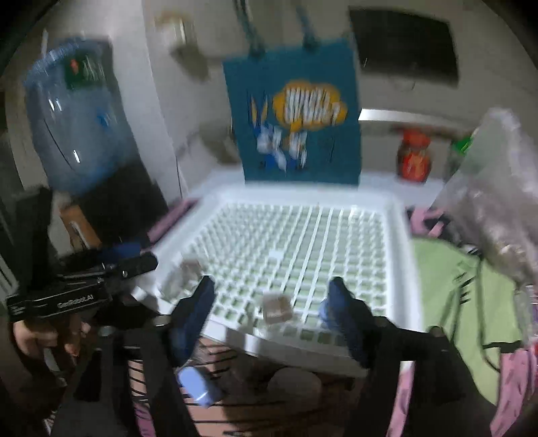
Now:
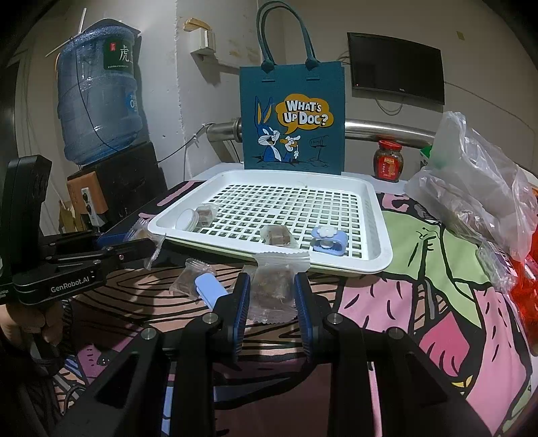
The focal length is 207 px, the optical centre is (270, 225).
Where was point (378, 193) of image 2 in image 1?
[407, 210]
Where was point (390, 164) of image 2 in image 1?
[417, 164]
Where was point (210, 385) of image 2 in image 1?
on the gripper
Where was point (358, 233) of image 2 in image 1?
[383, 287]
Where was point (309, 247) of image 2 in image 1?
[317, 322]
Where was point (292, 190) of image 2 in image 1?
[299, 214]
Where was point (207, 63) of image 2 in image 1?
[188, 59]
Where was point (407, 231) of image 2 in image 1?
[440, 272]
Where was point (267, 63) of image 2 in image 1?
[254, 48]
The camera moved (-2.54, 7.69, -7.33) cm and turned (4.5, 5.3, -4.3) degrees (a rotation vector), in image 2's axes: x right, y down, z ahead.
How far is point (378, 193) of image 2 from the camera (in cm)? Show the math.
Same point in image 1: (407, 210)
Lens distortion: too large to triangulate
Depth ≈ 37.2 cm
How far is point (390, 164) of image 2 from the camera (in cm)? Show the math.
Same point in image 1: (417, 164)
Lens distortion: too large to triangulate
Depth ≈ 43.7 cm
